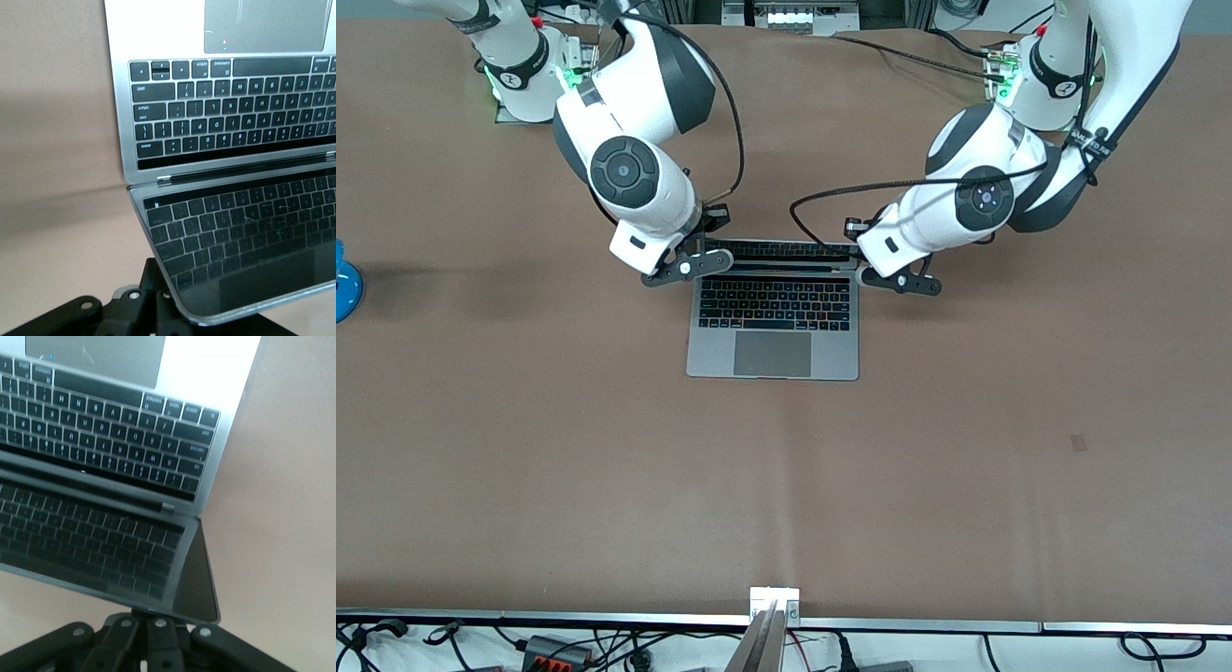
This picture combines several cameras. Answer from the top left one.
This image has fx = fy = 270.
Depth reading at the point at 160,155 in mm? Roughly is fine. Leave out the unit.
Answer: 282
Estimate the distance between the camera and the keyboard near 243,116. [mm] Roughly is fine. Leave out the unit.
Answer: 288
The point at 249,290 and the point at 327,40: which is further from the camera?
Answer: point at 327,40
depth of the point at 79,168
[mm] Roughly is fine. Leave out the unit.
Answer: 271
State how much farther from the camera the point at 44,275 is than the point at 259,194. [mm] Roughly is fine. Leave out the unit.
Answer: 76
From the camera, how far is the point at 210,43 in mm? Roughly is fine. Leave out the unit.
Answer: 250
